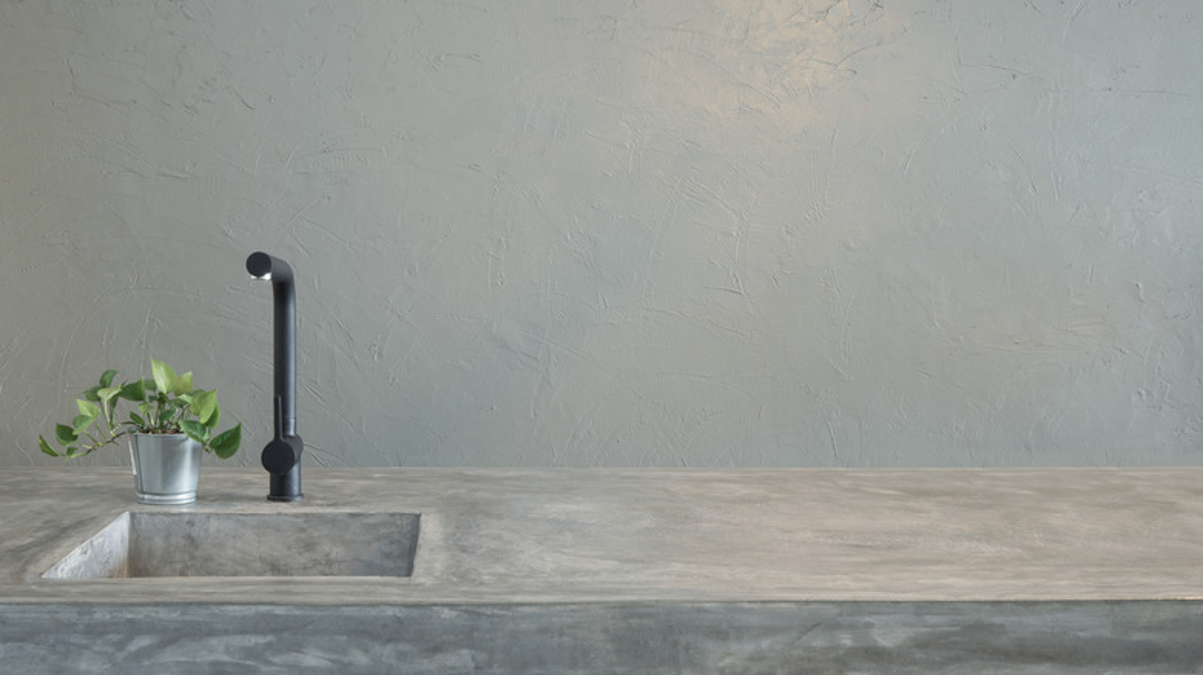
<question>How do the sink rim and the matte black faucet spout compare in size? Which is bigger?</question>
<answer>sink rim</answer>
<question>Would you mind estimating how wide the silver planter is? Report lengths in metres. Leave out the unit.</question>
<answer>0.10</answer>
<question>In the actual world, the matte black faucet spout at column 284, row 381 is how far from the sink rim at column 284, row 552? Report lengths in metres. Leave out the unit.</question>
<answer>0.25</answer>
